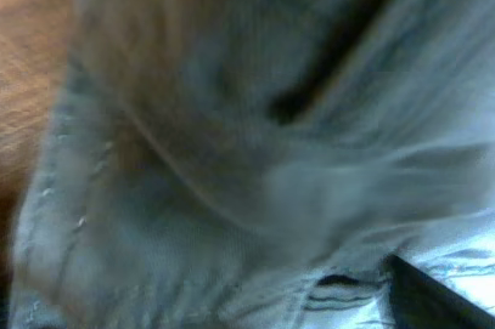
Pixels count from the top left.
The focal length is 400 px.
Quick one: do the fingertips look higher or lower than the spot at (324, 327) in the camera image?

higher

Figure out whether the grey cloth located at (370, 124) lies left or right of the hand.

right

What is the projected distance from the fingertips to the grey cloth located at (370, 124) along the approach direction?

1.2 inches

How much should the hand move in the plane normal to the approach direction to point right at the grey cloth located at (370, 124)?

1.7 inches to the right, then 1.0 inches up

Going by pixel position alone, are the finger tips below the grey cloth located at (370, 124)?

yes

